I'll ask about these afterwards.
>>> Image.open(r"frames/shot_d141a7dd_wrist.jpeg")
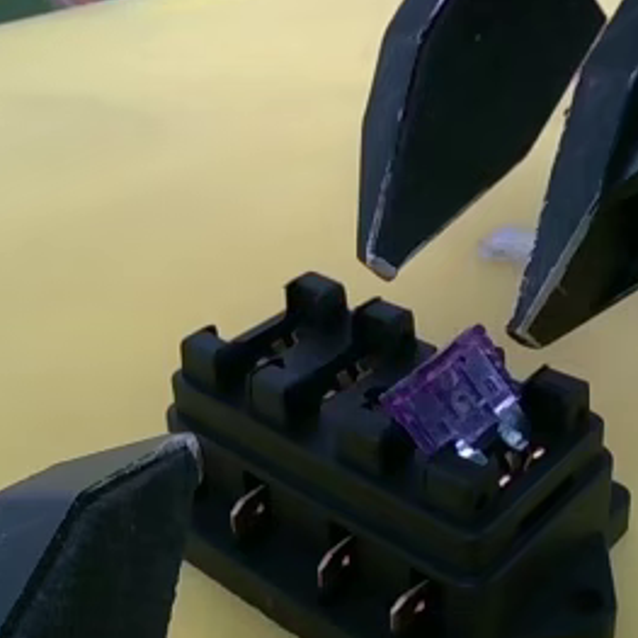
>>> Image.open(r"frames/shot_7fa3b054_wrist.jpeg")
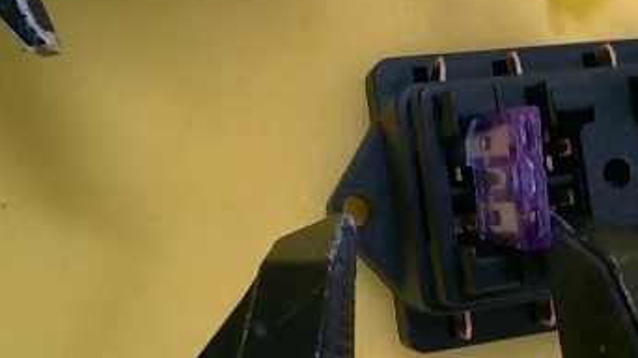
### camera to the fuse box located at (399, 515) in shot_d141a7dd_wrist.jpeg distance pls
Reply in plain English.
The range from the camera to the fuse box located at (399, 515) in shot_d141a7dd_wrist.jpeg is 12.9 cm.

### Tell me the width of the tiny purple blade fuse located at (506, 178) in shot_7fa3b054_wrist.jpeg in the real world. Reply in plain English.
A grasp on the tiny purple blade fuse located at (506, 178) in shot_7fa3b054_wrist.jpeg requires a jaw opening of about 1.2 cm.

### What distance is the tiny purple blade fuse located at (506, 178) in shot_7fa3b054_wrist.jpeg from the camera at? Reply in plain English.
The distance between the lens and the tiny purple blade fuse located at (506, 178) in shot_7fa3b054_wrist.jpeg is 11.5 cm.

